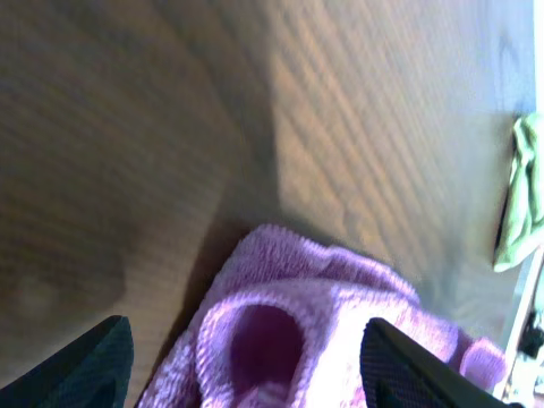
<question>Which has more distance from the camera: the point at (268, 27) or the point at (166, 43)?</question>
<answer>point at (268, 27)</answer>
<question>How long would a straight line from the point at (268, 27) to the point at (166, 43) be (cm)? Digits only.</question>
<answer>4.3</answer>
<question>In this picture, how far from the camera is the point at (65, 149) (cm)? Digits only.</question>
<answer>8.5</answer>
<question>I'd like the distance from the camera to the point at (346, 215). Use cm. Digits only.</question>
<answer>20.0</answer>
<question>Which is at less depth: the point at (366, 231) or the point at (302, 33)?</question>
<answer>point at (302, 33)</answer>
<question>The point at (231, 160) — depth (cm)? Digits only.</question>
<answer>12.8</answer>
